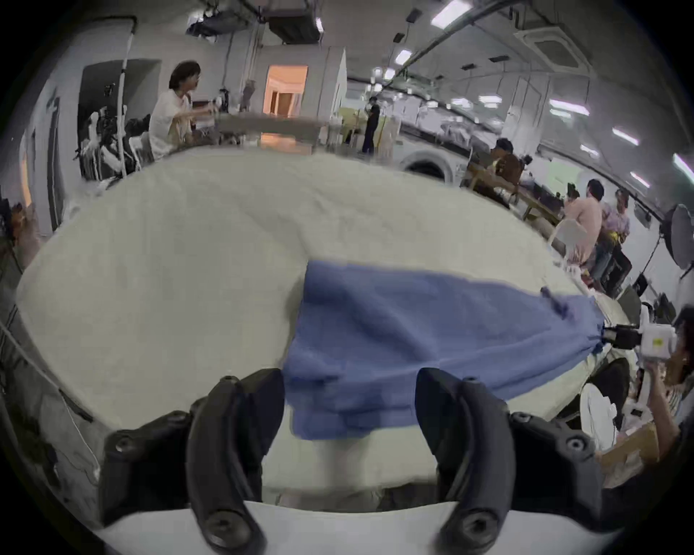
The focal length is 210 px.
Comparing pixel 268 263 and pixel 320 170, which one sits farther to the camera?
pixel 320 170

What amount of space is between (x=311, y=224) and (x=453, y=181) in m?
1.462

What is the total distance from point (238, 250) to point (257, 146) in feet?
3.191

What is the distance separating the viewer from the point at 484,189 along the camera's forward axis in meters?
1.910

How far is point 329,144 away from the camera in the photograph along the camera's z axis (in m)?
5.208

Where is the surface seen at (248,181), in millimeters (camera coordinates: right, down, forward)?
(-220, -214, 392)

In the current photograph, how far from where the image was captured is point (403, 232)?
0.345m

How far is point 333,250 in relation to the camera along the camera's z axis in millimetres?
259

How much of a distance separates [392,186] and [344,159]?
0.399 meters

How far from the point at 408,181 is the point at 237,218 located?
68.8cm

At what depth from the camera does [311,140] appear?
1.088 m

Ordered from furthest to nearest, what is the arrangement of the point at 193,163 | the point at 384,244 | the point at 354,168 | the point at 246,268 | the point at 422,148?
the point at 422,148, the point at 354,168, the point at 193,163, the point at 384,244, the point at 246,268

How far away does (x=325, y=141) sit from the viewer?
5.167 m

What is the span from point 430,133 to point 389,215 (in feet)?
3.890

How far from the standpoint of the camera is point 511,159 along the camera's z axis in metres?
1.138

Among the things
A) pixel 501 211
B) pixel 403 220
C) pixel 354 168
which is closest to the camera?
pixel 403 220

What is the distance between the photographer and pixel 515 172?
45.06 inches

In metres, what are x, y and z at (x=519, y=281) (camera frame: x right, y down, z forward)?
(0.351, 0.006, 0.324)

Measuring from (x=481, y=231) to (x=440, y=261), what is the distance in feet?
1.010

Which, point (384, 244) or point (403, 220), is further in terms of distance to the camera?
point (403, 220)

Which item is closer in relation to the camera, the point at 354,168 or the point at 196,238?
the point at 196,238

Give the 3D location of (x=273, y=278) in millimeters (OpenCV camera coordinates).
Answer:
(-79, 0, 212)

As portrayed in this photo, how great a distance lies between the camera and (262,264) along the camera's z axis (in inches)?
8.71
